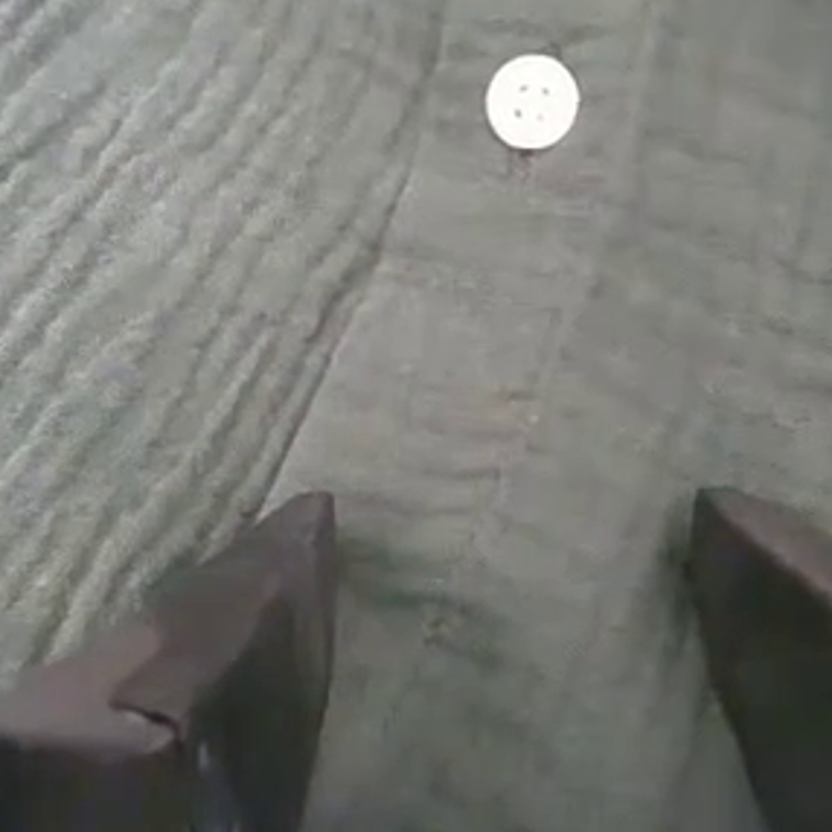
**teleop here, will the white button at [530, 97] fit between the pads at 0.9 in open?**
yes

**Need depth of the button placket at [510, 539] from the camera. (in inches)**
about 4.1 in

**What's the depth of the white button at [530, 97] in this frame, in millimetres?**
about 116 mm

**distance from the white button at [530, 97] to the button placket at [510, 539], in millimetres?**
about 54 mm

